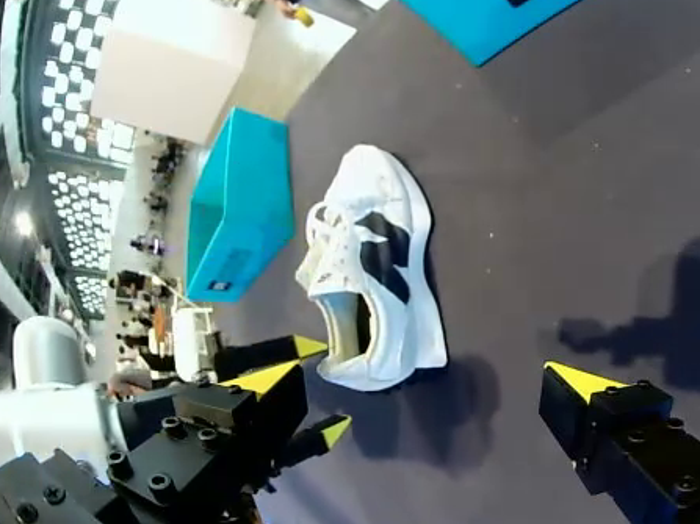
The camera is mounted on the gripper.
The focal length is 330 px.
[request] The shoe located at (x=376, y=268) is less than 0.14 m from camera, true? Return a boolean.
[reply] False
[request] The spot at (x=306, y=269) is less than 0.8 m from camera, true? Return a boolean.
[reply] True
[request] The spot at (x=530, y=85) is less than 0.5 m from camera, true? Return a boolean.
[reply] True
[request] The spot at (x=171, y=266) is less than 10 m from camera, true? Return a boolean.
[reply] True
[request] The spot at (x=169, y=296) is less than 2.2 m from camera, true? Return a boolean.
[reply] False
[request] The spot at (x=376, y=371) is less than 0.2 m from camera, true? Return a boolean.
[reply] False
